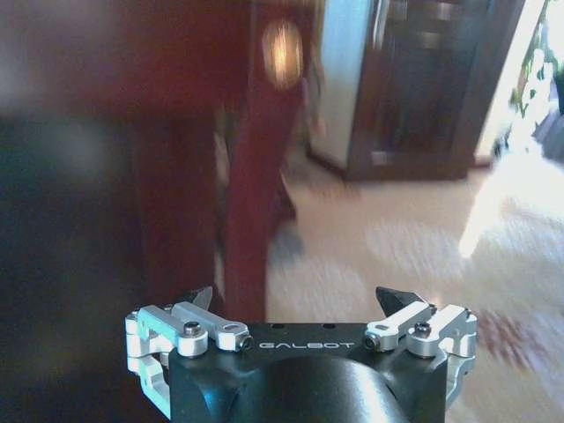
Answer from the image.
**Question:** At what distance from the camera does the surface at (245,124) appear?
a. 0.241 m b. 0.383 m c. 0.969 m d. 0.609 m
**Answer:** b

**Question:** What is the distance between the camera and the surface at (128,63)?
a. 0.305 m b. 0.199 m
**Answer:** a

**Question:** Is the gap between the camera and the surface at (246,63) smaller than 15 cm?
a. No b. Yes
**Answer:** a

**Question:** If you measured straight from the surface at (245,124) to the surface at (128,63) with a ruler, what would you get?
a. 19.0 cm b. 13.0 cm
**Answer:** b

